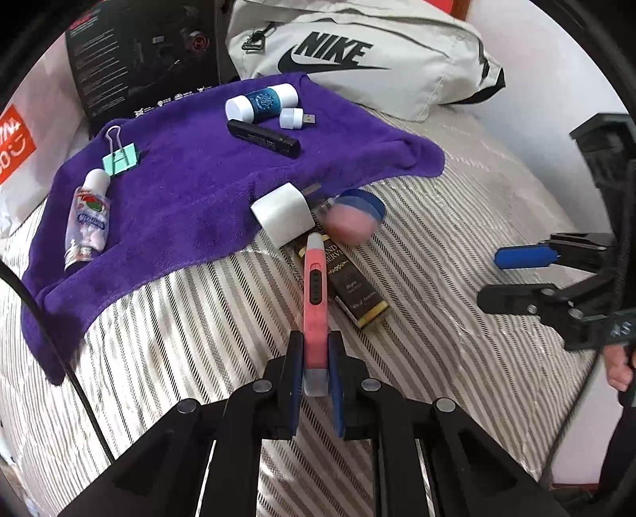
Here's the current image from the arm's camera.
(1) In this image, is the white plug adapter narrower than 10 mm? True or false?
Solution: false
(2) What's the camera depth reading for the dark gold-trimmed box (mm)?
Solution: roughly 140 mm
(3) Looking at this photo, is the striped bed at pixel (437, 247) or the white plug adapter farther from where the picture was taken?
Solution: the striped bed
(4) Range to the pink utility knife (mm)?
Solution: roughly 121 mm
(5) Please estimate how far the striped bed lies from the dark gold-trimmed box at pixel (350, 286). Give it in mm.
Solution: roughly 86 mm
